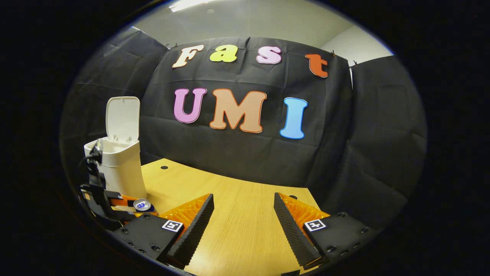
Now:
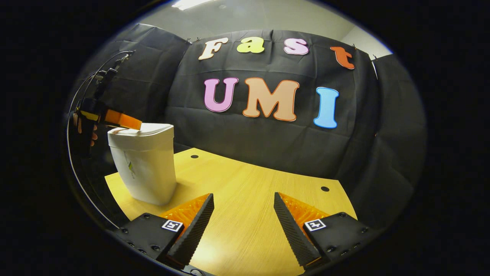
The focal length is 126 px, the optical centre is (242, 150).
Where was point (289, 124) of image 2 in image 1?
[255, 135]
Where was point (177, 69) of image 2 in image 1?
[152, 76]
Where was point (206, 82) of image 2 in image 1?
[176, 92]
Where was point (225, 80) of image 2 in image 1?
[194, 91]
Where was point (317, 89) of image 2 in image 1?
[285, 99]
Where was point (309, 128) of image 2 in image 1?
[275, 139]
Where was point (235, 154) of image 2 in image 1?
[203, 165]
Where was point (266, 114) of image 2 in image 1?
[232, 126]
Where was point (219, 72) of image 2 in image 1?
[189, 82]
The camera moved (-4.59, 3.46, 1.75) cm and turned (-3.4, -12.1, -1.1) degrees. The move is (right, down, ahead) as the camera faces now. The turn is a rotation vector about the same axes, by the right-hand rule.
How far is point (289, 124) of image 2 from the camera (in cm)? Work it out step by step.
In image 1: (255, 135)
Lens distortion: too large to triangulate
Estimated depth ≈ 73.4 cm
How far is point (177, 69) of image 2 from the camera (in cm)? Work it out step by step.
In image 1: (152, 76)
Lens distortion: too large to triangulate
Estimated depth ≈ 94.9 cm
